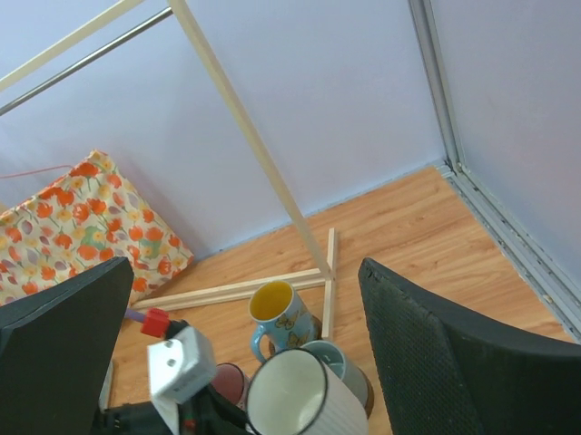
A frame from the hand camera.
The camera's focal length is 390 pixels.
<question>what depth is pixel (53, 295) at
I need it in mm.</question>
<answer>About 96 millimetres</answer>
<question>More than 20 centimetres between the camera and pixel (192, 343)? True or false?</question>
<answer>True</answer>
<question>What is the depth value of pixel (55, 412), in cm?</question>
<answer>About 9.2 centimetres</answer>
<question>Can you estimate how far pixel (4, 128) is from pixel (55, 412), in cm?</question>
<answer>About 93.9 centimetres</answer>
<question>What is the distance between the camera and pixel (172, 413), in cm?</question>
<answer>About 28.6 centimetres</answer>
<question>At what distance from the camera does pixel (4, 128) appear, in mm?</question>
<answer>About 798 millimetres</answer>
